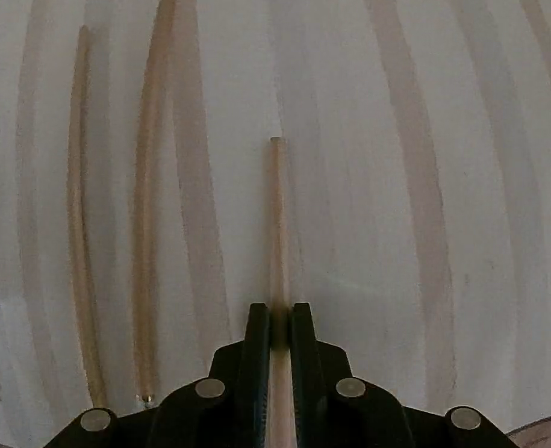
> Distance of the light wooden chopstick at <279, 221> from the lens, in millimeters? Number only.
150
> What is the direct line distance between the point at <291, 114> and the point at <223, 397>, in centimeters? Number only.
11.6
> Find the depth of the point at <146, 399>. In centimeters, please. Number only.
15.1
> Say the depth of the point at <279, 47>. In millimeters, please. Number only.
155
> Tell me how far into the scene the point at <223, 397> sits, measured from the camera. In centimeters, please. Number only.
7.3
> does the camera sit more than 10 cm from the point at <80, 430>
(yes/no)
no
